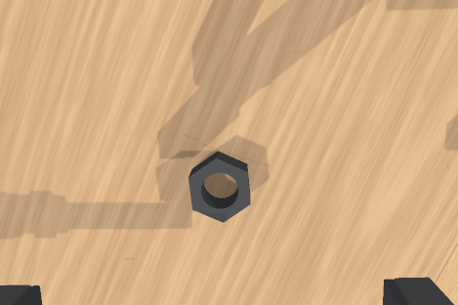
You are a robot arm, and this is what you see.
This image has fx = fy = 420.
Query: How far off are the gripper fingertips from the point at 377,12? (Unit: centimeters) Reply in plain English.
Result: From the end effector fingertips to the point at 377,12 it is 10.0 centimetres.
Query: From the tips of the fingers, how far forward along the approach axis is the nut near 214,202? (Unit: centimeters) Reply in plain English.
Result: The approach depth from the fingertips to the nut near 214,202 is about 4.4 centimetres.
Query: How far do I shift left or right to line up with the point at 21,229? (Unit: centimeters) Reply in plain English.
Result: Measured left/right from the fingertips, the point at 21,229 sits 7.2 centimetres to the left.
